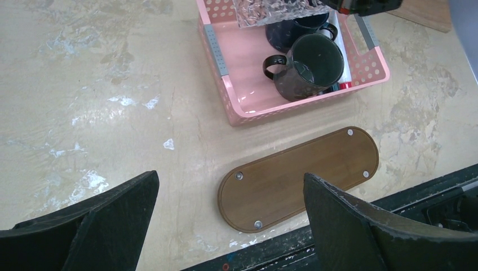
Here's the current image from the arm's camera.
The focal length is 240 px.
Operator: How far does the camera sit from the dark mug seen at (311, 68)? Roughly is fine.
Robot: Roughly 39 centimetres.
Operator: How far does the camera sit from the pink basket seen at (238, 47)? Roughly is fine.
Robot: Roughly 44 centimetres.
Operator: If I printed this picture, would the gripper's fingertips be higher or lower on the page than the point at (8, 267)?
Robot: Higher.
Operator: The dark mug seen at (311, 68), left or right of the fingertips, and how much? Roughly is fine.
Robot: 12 centimetres right.
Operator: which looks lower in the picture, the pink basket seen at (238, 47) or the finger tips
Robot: The finger tips.
